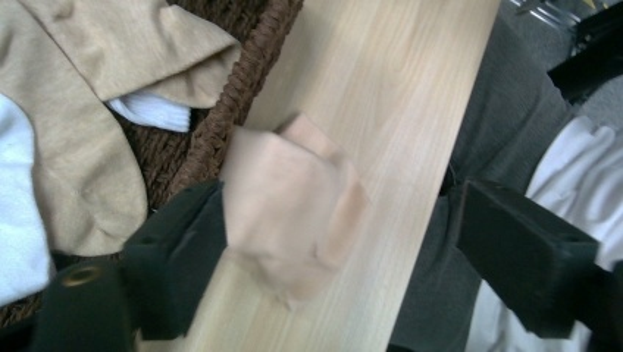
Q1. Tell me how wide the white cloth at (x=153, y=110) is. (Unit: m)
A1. 0.020

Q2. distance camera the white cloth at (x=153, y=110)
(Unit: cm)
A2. 19.9

